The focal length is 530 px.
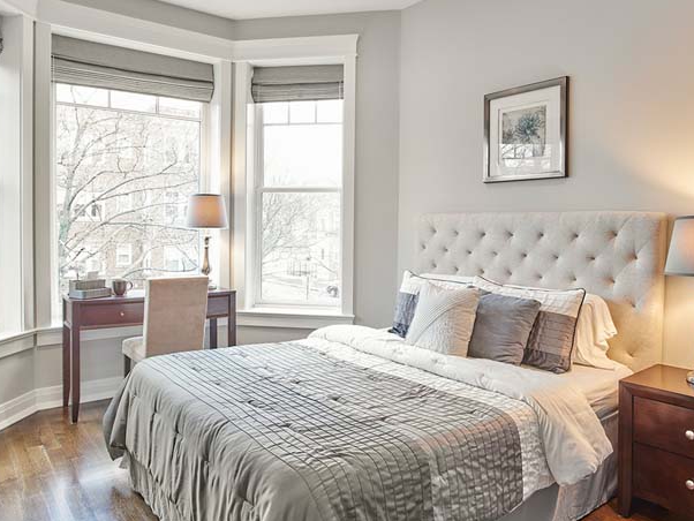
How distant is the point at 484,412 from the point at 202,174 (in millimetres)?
3178

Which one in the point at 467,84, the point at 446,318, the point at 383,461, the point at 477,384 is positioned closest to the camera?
the point at 383,461

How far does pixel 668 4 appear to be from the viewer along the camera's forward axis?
2560 mm

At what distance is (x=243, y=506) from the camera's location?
1.49 m

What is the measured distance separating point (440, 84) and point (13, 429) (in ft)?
11.6

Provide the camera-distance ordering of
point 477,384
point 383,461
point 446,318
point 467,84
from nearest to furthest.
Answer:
point 383,461, point 477,384, point 446,318, point 467,84

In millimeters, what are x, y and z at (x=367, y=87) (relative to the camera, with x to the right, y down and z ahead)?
(152, -1320, 4022)

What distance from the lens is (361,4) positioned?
3.87m

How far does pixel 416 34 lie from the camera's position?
12.5ft

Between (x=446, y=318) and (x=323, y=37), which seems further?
(x=323, y=37)

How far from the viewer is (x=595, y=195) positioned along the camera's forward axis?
112 inches

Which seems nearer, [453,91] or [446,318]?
[446,318]

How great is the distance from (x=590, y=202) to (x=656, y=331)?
2.41ft

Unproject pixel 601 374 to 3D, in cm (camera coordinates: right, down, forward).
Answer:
(119, 53, 251)

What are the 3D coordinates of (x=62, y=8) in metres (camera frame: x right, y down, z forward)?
(-1.92, -1.70, 3.51)

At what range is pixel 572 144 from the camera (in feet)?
9.66

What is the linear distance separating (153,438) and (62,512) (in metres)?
0.62

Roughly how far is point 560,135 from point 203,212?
2.42 m

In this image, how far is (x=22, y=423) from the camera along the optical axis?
3.30m

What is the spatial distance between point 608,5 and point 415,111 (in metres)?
1.39

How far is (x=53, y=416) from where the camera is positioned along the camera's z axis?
3.43 meters

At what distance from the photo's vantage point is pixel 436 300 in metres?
2.71

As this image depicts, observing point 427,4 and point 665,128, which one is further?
point 427,4
